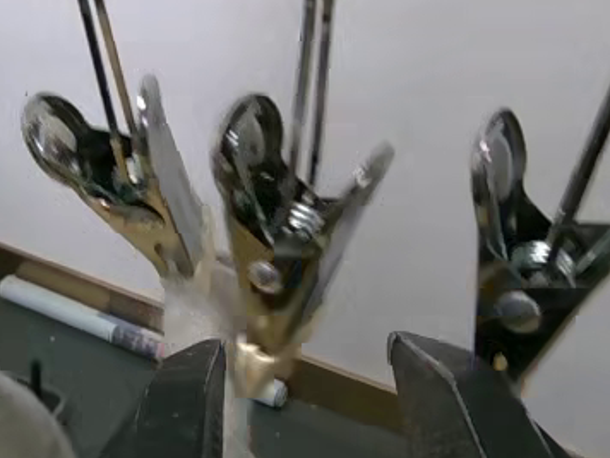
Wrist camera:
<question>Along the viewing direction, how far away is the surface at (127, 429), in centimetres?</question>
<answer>7.4 cm</answer>
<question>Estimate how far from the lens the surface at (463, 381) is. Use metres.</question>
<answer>0.082 m</answer>
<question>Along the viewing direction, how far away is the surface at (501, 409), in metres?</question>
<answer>0.076 m</answer>
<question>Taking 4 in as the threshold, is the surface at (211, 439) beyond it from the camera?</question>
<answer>No</answer>
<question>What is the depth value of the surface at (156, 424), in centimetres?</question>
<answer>7.4 cm</answer>
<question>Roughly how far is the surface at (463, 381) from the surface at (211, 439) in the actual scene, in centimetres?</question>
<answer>3.1 cm</answer>
